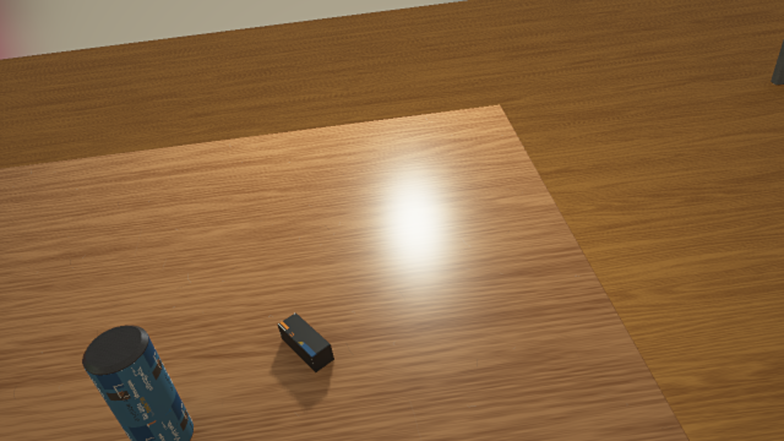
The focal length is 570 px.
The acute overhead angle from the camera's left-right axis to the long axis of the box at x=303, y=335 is 49°.
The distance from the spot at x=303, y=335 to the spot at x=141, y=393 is 6.9 inches.
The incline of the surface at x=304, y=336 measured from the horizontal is 0°.
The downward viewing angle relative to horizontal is 36°.
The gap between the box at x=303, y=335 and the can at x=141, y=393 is 4.8 inches.
